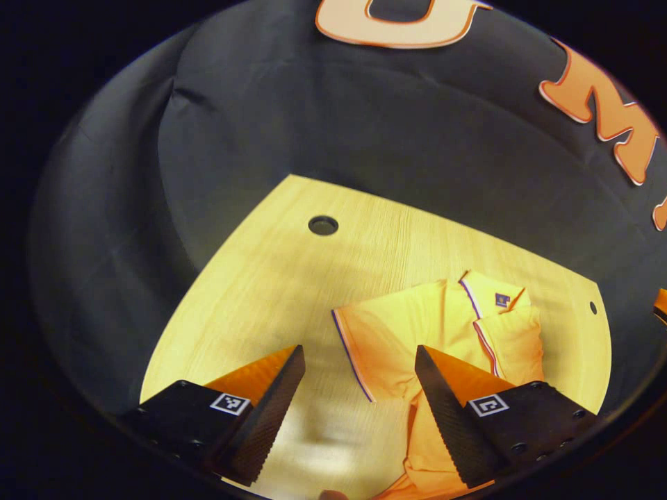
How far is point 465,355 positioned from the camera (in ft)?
0.797

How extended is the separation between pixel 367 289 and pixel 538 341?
0.350 m

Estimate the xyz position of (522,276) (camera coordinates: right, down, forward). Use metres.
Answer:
(0.410, 0.063, 0.355)

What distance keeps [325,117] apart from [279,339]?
1.380 ft

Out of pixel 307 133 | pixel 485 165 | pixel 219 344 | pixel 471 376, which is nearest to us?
pixel 471 376

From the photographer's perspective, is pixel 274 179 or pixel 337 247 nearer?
pixel 337 247

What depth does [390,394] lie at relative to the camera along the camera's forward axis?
21.2 cm

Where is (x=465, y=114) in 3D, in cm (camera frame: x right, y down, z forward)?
(20.6, -26.0, 25.4)

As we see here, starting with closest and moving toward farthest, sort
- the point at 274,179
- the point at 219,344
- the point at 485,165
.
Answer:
the point at 219,344
the point at 485,165
the point at 274,179

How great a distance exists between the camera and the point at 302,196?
454mm

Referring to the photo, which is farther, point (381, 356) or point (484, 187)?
point (484, 187)

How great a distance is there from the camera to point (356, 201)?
1.510 feet

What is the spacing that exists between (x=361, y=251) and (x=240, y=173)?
0.353 m

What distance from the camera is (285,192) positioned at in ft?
1.516

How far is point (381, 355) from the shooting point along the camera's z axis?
0.821 feet

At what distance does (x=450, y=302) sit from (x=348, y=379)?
20.7 cm

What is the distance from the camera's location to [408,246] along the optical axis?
0.388 m

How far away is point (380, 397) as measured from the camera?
209 millimetres

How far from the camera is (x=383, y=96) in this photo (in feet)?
0.926

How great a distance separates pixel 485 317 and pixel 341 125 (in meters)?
0.458

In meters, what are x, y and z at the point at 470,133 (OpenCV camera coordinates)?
(0.226, -0.233, 0.278)

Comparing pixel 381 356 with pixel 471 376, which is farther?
pixel 381 356

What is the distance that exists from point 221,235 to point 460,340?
64.8 centimetres
